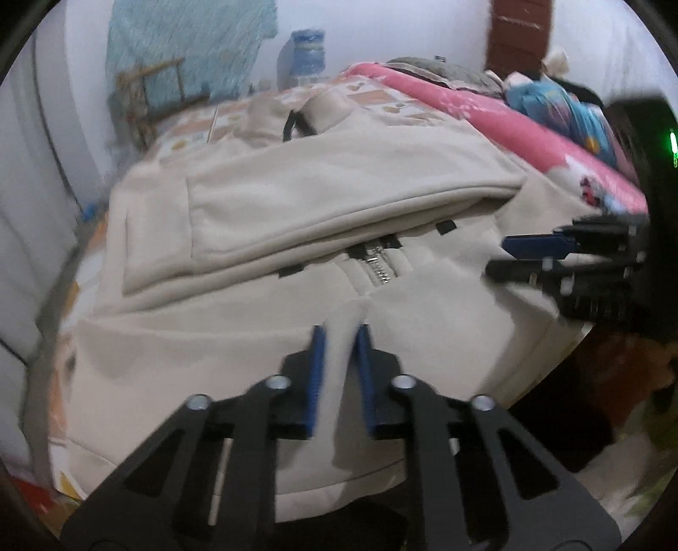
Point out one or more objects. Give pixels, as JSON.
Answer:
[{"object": "green light", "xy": [675, 143]}]

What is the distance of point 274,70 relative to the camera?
1549 mm

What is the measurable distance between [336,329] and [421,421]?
0.255 ft

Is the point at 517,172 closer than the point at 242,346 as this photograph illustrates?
No

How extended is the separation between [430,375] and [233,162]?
229mm

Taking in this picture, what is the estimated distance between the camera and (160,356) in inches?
4.80

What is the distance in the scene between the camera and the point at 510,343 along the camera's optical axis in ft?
0.429

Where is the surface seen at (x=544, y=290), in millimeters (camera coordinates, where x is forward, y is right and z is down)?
(118, 118, 12)

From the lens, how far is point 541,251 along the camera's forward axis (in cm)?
15.4

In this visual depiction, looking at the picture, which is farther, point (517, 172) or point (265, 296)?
point (517, 172)

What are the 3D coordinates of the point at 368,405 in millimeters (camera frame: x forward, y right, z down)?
(74, 8, 42)

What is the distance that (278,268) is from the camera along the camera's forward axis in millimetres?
168

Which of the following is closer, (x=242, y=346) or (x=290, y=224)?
(x=242, y=346)

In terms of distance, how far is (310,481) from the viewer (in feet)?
0.289

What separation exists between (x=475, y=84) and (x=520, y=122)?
0.440 metres

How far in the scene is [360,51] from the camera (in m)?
1.558

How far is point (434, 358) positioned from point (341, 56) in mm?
2247

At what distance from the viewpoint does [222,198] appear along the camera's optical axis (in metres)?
0.184
